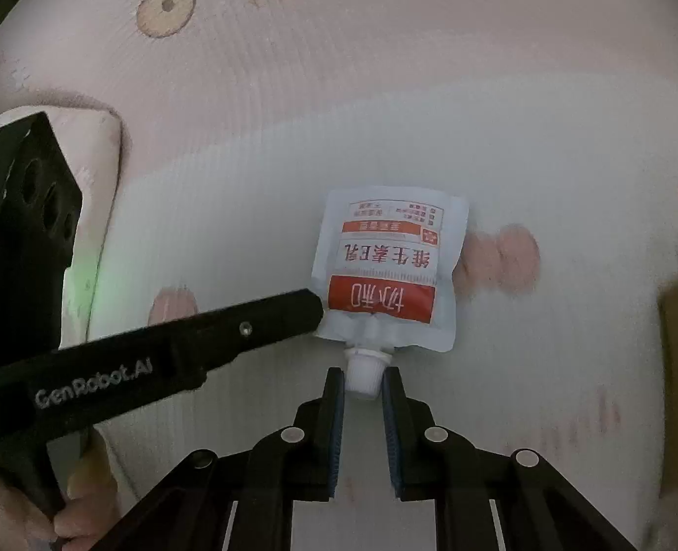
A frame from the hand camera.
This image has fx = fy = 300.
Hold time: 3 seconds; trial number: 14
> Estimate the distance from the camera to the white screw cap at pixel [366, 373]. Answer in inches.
4.2 inches
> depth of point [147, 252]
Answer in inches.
6.5 inches
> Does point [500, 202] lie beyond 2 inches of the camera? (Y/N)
Y
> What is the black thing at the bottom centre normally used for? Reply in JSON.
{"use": "gripping and holding objects"}
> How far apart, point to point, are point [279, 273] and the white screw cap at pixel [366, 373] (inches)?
2.6 inches
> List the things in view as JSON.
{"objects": ["white pouch with red and orange label", "white cap", "black gripper jaws", "black arm marked GenRobot.AI", "fingers", "pale patterned fabric"]}
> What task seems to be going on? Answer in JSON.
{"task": "gripping a small pouch by its cap"}
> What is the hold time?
3 seconds
